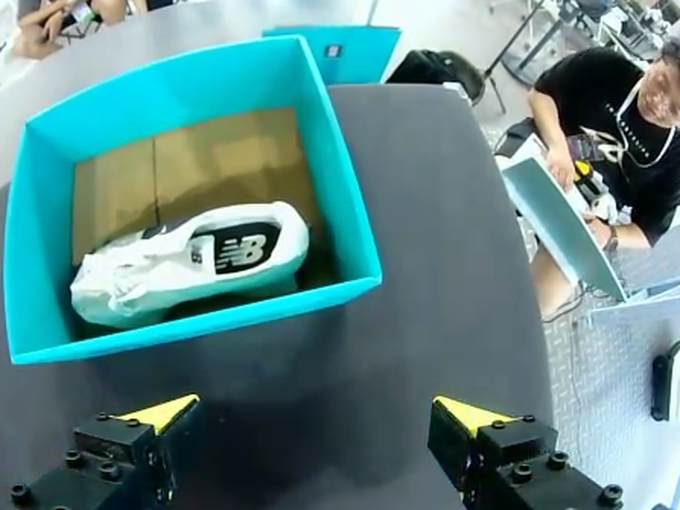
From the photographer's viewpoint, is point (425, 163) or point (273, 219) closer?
point (273, 219)

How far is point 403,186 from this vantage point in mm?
444

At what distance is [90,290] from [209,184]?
0.201 metres

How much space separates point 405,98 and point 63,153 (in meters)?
0.546

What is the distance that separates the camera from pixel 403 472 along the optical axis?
0.347 m

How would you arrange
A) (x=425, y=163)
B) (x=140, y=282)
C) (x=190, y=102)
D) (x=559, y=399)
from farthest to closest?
(x=559, y=399), (x=425, y=163), (x=190, y=102), (x=140, y=282)

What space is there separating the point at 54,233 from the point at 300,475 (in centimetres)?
44.8

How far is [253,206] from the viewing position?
0.296m

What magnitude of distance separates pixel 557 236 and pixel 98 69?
2.012 m

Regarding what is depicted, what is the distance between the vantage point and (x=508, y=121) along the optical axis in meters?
1.621

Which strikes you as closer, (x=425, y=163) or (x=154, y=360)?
(x=154, y=360)

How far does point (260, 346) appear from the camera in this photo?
0.357m

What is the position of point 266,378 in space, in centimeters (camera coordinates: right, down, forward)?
(-8.5, 14.4, 35.0)

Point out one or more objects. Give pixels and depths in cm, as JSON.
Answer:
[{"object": "white shoe", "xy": [189, 259], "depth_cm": 27.0}]

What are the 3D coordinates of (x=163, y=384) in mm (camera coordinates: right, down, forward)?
(-214, 154, 323)

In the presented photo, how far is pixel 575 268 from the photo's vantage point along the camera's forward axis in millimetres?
654

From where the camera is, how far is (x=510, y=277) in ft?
1.451

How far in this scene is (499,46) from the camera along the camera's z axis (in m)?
1.866
